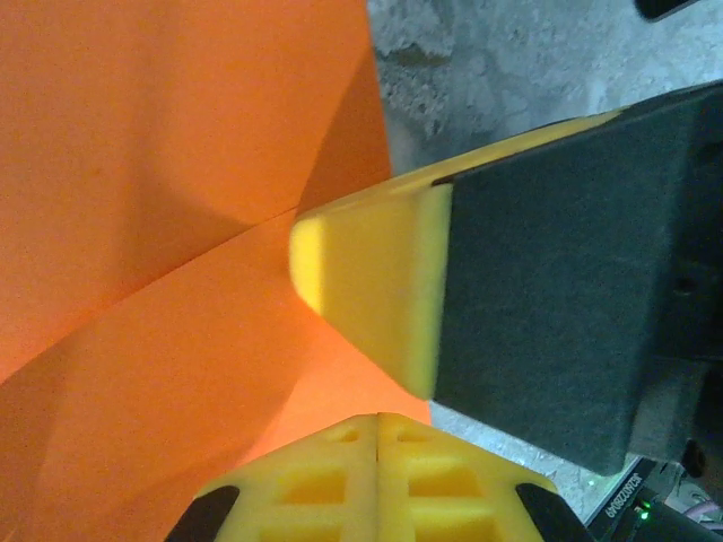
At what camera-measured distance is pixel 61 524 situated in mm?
80

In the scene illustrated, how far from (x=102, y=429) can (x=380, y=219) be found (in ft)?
0.21

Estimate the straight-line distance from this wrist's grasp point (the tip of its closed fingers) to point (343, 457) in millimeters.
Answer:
23

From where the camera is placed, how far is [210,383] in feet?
0.30

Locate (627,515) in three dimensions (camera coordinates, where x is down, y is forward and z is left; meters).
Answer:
(0.161, 0.290, -0.172)

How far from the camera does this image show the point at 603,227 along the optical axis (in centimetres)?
6.0

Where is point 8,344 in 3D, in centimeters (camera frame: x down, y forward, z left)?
(1.1, 6.8, 5.6)

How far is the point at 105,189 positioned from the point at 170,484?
2.41 inches

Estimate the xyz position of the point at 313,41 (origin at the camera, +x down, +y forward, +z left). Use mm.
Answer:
(-45, 86, 11)

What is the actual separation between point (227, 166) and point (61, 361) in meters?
0.04

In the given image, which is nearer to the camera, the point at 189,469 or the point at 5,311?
the point at 5,311

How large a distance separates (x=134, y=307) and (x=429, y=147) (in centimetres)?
7.7

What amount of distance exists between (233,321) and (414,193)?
1.89 inches

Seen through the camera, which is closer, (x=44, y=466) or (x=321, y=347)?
(x=44, y=466)

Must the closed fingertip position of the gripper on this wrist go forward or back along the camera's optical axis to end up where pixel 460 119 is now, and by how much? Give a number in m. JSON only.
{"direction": "forward", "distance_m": 0.024}

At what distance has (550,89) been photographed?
13.8cm

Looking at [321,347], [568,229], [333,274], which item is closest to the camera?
[568,229]

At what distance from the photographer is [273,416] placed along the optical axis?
0.10 metres

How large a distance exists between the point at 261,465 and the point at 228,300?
0.110 ft

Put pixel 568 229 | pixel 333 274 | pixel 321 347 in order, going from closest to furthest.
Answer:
pixel 568 229 < pixel 333 274 < pixel 321 347

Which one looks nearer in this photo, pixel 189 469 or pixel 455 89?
pixel 189 469

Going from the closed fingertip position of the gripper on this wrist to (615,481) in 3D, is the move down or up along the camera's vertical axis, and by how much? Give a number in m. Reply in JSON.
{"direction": "down", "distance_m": 0.107}

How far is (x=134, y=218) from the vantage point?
7.5cm

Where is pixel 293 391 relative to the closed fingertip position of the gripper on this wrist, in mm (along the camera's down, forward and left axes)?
(-7, 11, 19)

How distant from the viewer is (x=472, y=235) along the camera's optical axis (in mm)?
63

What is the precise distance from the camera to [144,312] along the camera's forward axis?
8.0cm

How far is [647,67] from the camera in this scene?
175mm
